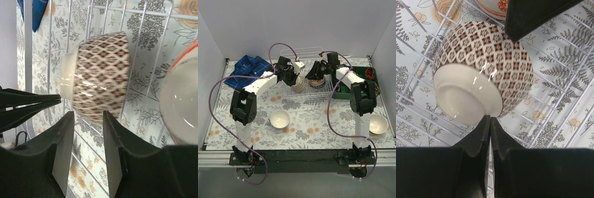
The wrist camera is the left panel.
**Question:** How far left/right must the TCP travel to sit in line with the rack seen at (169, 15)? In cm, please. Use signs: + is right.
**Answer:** +8.9

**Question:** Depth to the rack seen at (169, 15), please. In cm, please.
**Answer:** 19.3

